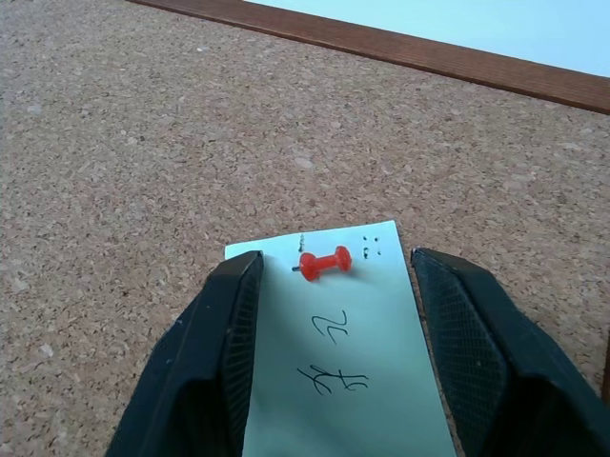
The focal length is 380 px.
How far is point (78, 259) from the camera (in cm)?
11.5
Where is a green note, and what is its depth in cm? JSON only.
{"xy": [338, 372], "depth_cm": 9.2}
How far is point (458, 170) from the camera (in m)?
0.122
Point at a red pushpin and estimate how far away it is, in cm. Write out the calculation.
Pixel: (324, 264)
Endpoints: (298, 268), (351, 258)
Span in pixels = √((351 − 298)² + (268 − 258)²) = 54 px
Physical span ≈ 1.5 cm
Depth = focal length × physical span / span in pixels = 380 × 1.5 / 54 = 10.6 cm
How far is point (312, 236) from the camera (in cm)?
11.3
